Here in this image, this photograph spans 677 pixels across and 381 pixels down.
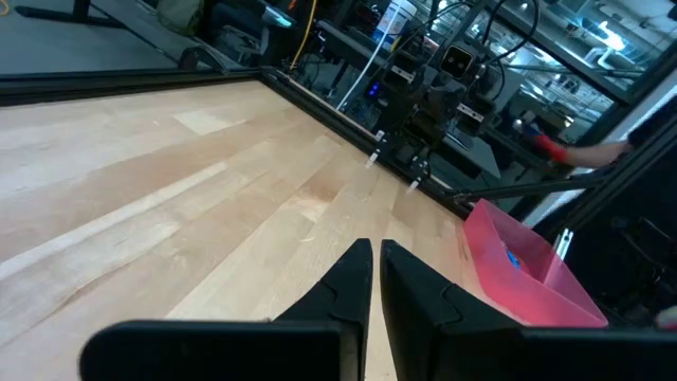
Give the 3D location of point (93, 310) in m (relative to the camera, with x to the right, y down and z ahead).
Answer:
(-0.157, 0.074, 0.214)

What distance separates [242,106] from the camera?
60.6 cm

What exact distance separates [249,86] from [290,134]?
17.1cm

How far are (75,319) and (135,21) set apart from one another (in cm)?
383.9

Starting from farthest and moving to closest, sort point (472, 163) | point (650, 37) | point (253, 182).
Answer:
point (650, 37), point (472, 163), point (253, 182)

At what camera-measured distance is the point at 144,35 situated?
9.951 ft

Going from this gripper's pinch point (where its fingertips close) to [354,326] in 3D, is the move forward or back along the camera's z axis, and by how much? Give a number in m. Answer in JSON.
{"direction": "back", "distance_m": 0.054}

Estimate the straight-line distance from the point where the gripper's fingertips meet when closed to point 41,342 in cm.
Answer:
20.2

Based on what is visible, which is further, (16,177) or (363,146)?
(363,146)

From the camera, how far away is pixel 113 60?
7.916 feet

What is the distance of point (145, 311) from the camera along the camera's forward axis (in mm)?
231

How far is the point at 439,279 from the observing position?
0.252 ft

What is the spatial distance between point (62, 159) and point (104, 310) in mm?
158

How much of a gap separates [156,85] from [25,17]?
8.895ft

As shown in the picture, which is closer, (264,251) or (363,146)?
(264,251)

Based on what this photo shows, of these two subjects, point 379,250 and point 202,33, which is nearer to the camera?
point 379,250

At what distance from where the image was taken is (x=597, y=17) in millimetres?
3191

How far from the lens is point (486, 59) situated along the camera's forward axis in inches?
23.31

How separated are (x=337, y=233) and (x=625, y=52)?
4139 mm

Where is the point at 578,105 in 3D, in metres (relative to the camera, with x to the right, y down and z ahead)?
(2.205, -0.827, 3.162)

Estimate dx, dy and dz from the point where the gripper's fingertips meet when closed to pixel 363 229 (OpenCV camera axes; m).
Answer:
(0.021, 0.031, 0.379)

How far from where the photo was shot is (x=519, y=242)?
75.2 centimetres

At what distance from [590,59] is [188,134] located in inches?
161.12

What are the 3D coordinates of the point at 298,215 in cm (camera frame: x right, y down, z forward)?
(-5.3, 2.7, 42.8)

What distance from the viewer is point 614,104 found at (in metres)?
3.15

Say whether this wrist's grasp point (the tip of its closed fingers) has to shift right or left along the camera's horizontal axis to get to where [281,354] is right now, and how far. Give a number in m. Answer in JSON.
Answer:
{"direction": "left", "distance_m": 0.016}

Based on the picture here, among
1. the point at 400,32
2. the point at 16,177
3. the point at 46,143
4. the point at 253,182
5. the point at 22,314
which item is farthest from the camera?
the point at 400,32
